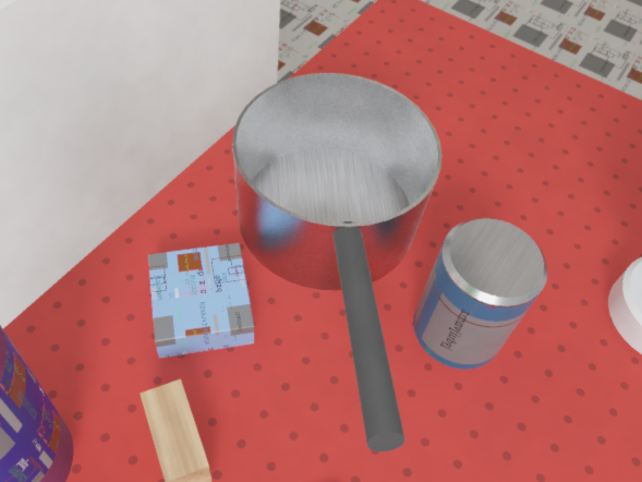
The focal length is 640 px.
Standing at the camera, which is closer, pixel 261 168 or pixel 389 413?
pixel 389 413

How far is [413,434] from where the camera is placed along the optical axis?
48.5 centimetres

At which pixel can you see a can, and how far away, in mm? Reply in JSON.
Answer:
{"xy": [477, 291], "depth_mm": 433}

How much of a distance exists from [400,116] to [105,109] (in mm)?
374

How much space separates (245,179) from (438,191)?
219 mm

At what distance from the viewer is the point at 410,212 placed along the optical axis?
0.493m

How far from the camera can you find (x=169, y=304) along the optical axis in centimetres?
49.7

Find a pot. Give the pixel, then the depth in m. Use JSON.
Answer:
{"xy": [338, 177], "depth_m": 0.622}

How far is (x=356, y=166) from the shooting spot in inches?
24.88

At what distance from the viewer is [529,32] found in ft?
7.330

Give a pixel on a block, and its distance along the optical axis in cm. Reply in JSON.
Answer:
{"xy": [176, 438], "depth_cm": 42.7}

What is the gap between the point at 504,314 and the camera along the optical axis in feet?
1.453

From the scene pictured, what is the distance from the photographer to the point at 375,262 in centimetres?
52.9

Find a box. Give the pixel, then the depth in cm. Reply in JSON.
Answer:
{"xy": [200, 300], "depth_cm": 50.2}

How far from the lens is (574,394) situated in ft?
1.693

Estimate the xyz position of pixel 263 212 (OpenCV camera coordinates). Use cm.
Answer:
(-4.5, -2.2, 49.6)

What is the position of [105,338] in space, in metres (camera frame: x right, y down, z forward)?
(-0.171, 0.077, 0.508)

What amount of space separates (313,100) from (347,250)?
0.626 ft

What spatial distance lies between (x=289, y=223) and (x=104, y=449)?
0.210 m
